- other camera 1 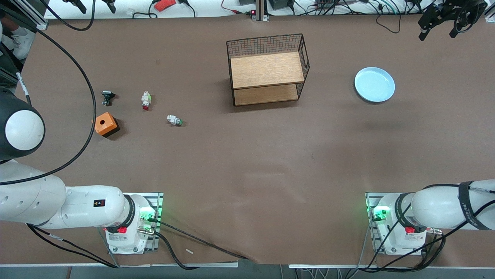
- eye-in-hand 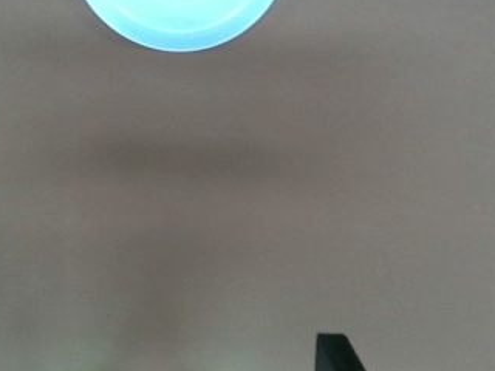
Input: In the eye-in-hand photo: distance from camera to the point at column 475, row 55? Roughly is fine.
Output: 562 mm
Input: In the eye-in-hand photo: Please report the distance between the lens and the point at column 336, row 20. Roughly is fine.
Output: 534 mm
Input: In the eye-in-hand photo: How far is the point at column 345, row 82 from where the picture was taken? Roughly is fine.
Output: 559 mm
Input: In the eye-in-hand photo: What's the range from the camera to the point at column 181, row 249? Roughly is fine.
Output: 613 mm
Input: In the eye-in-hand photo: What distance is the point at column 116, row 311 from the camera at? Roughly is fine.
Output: 635 mm
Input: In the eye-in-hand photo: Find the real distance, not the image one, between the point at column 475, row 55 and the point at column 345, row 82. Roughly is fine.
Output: 121 mm
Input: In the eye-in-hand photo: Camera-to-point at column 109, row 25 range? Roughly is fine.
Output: 512 mm
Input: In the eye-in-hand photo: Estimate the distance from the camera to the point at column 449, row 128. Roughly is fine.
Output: 590 mm
